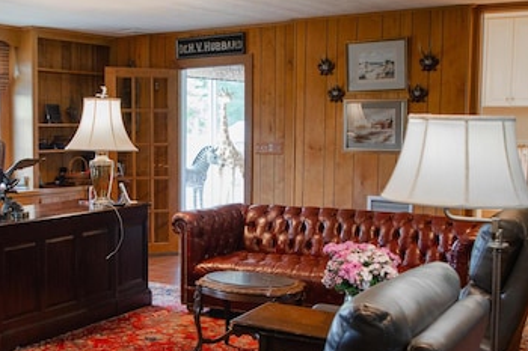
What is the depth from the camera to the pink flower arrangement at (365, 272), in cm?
347.7
